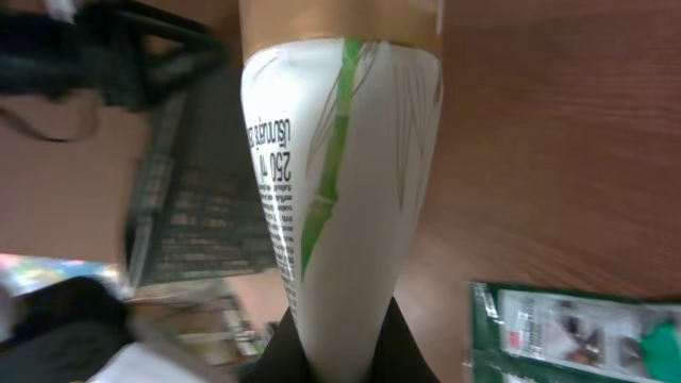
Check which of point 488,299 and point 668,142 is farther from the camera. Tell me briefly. Point 488,299.
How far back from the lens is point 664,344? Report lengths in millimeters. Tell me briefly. Somewhere near 253mm.
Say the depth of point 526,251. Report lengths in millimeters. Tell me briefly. 352mm from the camera.
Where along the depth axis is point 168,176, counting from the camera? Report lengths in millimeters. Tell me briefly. The depth is 505mm.
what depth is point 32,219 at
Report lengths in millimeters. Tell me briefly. Its depth is about 702mm.
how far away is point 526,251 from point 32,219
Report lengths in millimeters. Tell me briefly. Roughly 892mm.
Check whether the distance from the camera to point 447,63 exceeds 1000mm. no
